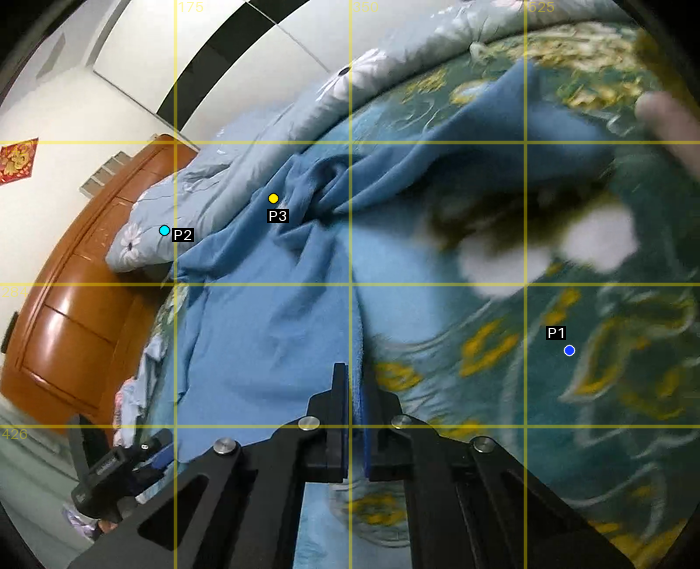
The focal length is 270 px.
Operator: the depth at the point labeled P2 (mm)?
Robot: 718
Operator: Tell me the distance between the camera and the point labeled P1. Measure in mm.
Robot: 81
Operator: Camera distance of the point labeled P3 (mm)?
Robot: 347
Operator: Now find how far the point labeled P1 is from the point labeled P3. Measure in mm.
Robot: 368
